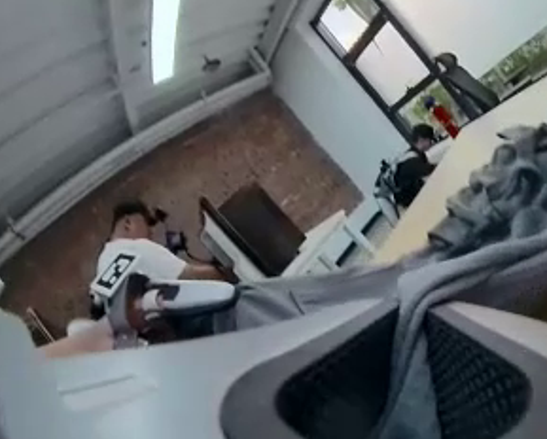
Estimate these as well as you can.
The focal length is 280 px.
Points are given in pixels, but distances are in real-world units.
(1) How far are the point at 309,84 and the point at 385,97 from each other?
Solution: 3.2 feet
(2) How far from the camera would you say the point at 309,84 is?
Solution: 11.0 feet
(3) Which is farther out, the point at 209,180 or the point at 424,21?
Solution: the point at 209,180
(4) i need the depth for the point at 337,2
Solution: 8.5 feet
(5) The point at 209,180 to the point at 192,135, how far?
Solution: 1.9 feet
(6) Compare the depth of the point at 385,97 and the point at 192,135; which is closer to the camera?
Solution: the point at 385,97
